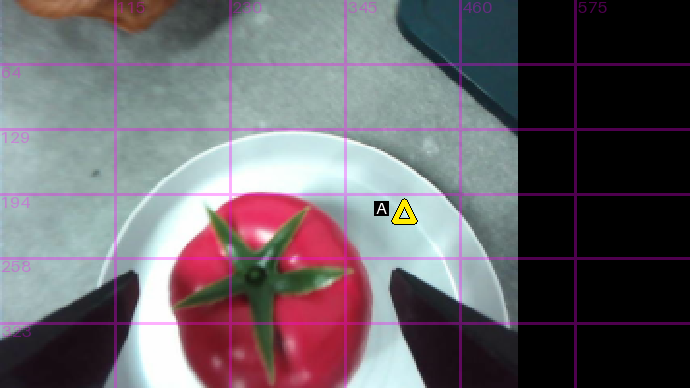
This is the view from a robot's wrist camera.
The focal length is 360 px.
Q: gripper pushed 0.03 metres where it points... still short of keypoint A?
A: yes
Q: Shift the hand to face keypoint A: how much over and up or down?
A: right 0.066 metres, up 0.001 metres
